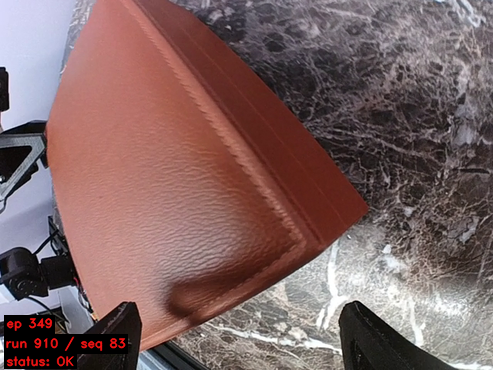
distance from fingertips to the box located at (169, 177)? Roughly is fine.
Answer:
about 6 cm
